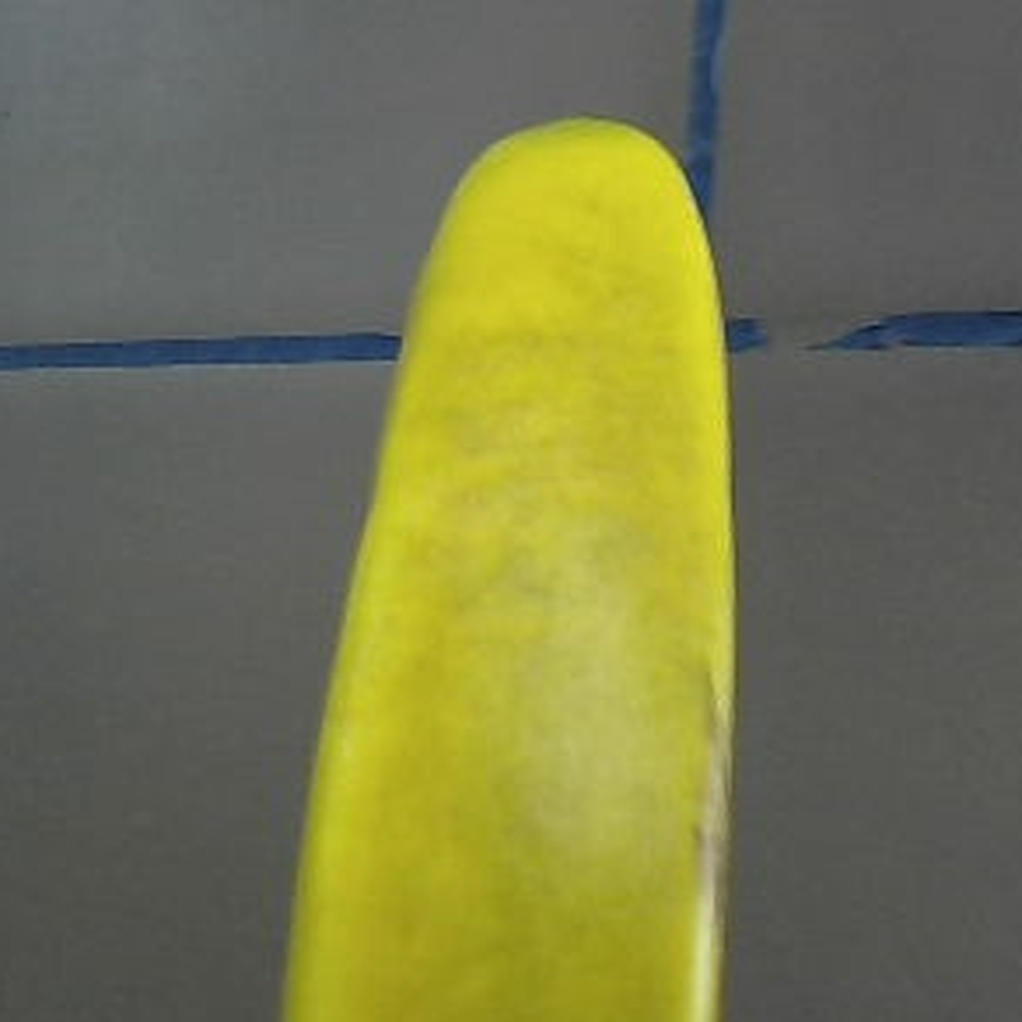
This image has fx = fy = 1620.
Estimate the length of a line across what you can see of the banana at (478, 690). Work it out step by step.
Actual size ≈ 3.3 cm
Edges: (332, 684), (731, 702)
Apparent size = sqrt((731 - 332)^2 + (702 - 684)^2) = 399 px
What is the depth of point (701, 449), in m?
0.14
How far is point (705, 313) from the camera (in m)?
0.15
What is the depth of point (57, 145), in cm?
67.6
